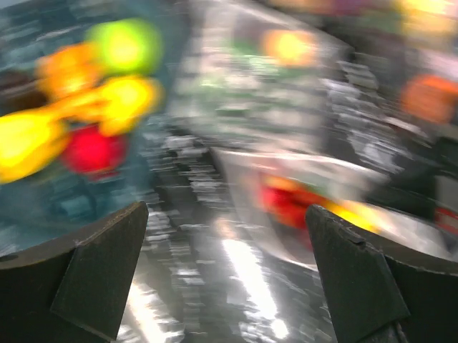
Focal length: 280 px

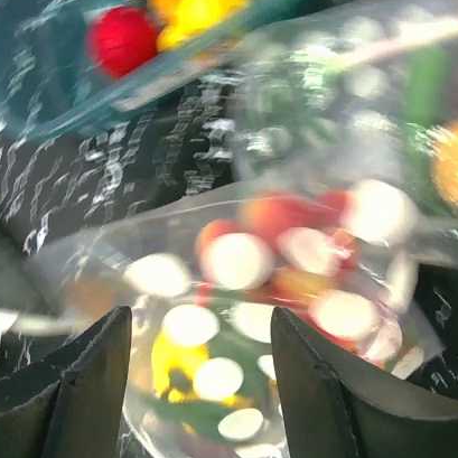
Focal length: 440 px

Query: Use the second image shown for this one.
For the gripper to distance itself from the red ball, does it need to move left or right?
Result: right
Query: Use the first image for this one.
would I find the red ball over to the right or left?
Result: left
